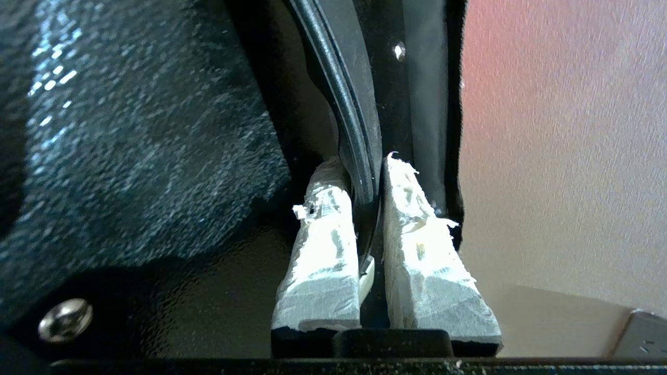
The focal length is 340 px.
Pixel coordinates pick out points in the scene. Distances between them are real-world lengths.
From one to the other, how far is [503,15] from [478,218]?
25.6 centimetres

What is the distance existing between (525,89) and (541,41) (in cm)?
4.7

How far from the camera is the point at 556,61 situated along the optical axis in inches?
12.20

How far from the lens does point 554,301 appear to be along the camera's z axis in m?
0.462

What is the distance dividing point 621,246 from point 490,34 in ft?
0.898

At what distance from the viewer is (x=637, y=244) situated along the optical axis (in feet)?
1.164

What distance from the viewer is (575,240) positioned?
395mm

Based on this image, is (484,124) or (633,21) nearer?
(633,21)

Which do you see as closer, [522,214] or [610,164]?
[610,164]

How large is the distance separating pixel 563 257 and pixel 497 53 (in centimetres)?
26.6

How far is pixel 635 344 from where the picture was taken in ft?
1.370

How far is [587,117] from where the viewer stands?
1.047ft

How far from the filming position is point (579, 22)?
28.5 cm

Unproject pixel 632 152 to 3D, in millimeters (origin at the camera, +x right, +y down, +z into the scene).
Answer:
(280, -34, 313)

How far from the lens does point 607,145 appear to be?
32.2cm

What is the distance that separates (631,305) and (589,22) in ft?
1.096

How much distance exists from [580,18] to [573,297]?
0.346 m

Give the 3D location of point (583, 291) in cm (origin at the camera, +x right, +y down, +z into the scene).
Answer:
(31.9, 13.3, 42.6)

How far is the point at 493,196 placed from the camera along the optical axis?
430mm

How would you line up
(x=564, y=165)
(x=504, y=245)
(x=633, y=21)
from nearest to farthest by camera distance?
(x=633, y=21) < (x=564, y=165) < (x=504, y=245)

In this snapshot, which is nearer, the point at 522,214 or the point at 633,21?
the point at 633,21

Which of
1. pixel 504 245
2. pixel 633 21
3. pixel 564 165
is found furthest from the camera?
pixel 504 245

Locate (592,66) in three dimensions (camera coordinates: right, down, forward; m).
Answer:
(0.230, -0.109, 0.296)
